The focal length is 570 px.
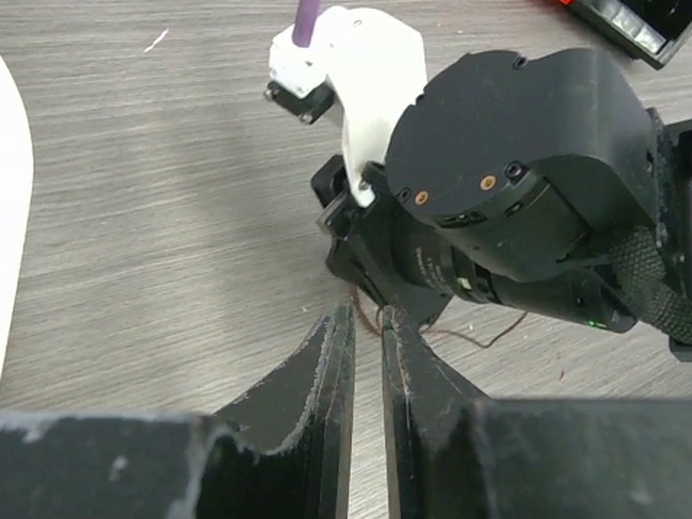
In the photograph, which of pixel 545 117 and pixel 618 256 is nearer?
pixel 545 117

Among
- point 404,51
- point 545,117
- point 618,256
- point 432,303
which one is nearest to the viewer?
point 545,117

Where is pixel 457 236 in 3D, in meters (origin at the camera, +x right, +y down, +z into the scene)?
(0.034, -0.007, 0.171)

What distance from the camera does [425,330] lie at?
40.0cm

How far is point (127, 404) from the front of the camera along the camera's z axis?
31.9 centimetres

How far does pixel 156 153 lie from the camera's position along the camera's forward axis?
36.2cm

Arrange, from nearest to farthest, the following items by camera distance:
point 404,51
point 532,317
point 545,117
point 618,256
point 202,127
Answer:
1. point 545,117
2. point 618,256
3. point 404,51
4. point 202,127
5. point 532,317

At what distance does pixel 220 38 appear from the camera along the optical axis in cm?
40.0

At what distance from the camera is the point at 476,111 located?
6.53 inches

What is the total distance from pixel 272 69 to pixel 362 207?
71 millimetres

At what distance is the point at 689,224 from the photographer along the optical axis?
0.186 metres

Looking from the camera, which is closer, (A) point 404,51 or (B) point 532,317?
(A) point 404,51

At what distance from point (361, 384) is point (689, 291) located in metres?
0.230

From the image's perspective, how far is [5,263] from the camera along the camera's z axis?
18.3cm

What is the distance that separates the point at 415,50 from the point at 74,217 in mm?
215

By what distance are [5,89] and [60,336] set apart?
15.9 cm

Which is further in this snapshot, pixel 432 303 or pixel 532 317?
pixel 532 317

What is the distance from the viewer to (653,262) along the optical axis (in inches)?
6.41

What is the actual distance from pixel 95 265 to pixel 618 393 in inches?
15.62

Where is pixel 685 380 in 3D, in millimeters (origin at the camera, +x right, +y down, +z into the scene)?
(299, 107, 484)

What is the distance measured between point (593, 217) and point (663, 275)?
28mm

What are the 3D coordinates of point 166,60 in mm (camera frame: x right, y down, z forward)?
(-118, -131, 380)

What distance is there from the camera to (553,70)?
0.496ft
